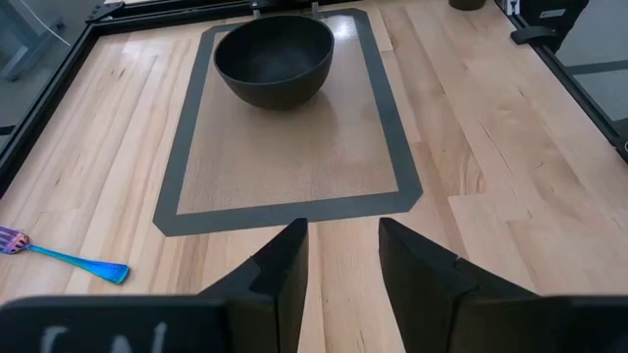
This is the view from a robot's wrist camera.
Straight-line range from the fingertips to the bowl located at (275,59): 40.0 centimetres.
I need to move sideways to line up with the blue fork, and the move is 27.4 centimetres to the left.
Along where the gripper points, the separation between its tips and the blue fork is 18.3 centimetres.
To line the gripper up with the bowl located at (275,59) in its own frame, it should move 7.1 centimetres to the left and 6.2 centimetres up.
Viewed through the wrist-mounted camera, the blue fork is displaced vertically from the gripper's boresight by 13.3 centimetres down.
